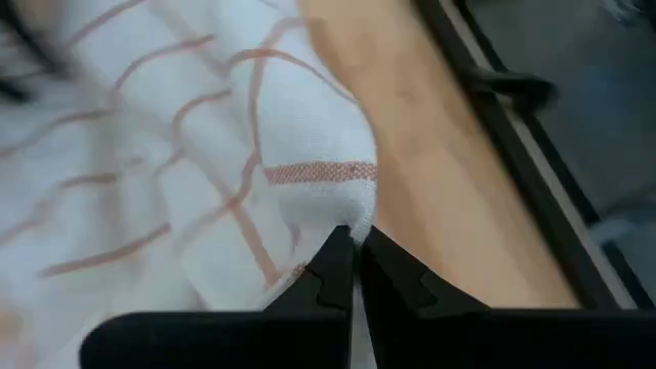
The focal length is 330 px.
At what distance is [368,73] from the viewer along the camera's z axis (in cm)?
31.7

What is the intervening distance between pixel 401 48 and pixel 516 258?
0.224 m

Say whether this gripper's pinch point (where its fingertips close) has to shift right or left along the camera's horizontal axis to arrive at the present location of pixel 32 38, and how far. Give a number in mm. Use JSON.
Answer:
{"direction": "left", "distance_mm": 220}

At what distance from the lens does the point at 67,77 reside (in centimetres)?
26.6

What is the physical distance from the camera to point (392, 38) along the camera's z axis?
1.094 feet

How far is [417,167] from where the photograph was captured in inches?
11.68

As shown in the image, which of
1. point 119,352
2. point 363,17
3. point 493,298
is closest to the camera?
point 119,352

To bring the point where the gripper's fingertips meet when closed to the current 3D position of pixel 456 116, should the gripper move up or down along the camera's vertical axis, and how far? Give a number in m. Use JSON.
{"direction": "up", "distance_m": 0.085}

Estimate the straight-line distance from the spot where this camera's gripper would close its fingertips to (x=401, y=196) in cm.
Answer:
18.6

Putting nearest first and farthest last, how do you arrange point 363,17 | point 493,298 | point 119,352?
point 119,352 → point 493,298 → point 363,17

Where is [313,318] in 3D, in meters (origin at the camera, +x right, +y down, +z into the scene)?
(-0.001, 0.014, 0.035)

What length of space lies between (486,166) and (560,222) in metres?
0.080

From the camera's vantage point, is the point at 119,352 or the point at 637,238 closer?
the point at 119,352

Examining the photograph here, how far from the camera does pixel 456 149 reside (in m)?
0.308

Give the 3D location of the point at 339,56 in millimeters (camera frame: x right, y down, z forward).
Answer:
(13, -123, 317)

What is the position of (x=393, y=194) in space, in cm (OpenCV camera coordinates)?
(5.7, 0.7, 28.6)

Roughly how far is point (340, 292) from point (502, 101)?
31.8cm

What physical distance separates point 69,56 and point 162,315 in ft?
1.067

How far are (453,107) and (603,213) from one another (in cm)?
17.2

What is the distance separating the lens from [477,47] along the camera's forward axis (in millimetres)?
333

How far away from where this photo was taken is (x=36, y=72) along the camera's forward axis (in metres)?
0.262

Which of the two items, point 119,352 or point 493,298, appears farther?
point 493,298

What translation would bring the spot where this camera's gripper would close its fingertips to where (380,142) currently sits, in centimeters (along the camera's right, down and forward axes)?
(3.8, -5.7, 18.9)

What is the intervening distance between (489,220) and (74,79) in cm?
36.8

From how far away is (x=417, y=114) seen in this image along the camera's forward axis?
12.31 inches

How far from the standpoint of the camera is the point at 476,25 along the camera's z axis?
0.345 m
